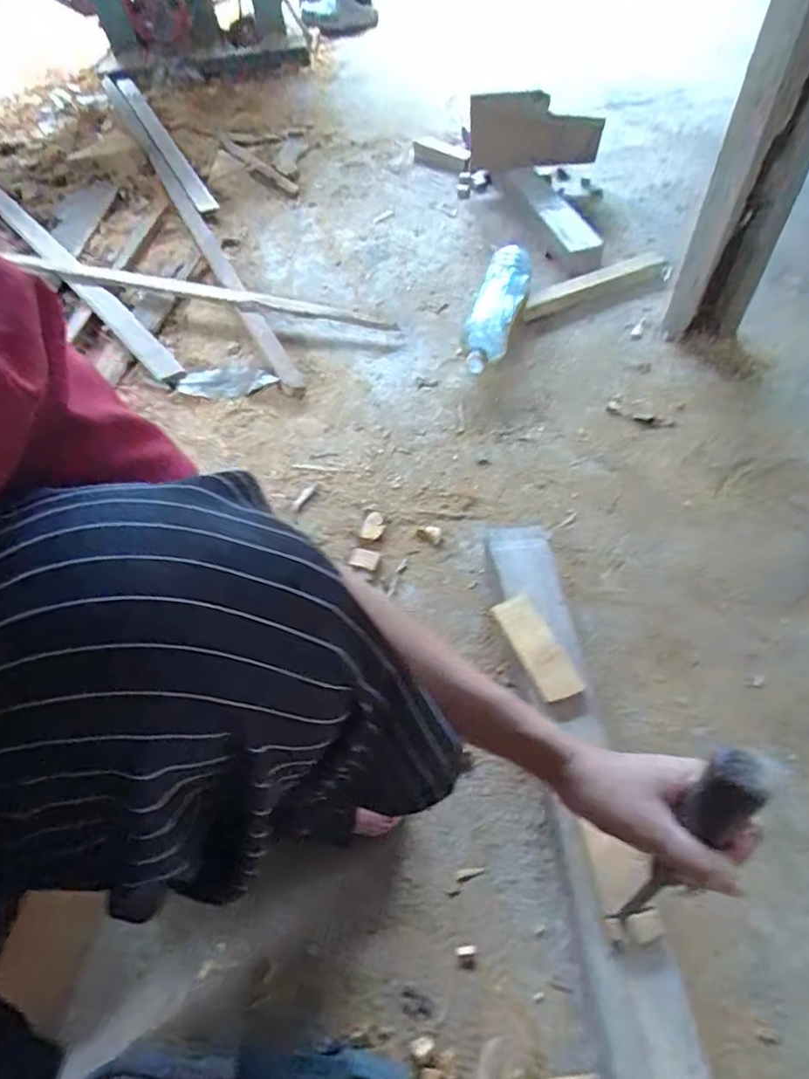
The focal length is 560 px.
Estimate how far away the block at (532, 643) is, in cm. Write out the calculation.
Endpoints: (509, 599), (568, 699)
True size ≈ 12.0 cm
Size in pixels = √((568 − 509)² + (699 − 599)²) = 116 px
Distance from the camera = focal length × true size / size in pixels = 560 × 12.0 / 116 = 57.9 cm
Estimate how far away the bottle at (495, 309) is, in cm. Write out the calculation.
Endpoints: (522, 248), (471, 373)
True size ≈ 23.2 cm
Size in pixels = √((522 − 471)² + (373 − 248)²) = 135 px
Distance from the camera = focal length × true size / size in pixels = 560 × 23.2 / 135 = 96.2 cm
